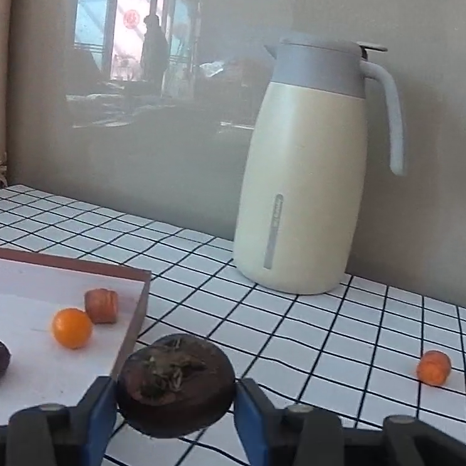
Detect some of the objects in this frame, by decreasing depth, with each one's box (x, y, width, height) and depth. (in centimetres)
1. cream thermos jug: [234, 35, 171, 259], 44.9 cm
2. reddish brown fruit piece: [84, 289, 34, 35], 38.6 cm

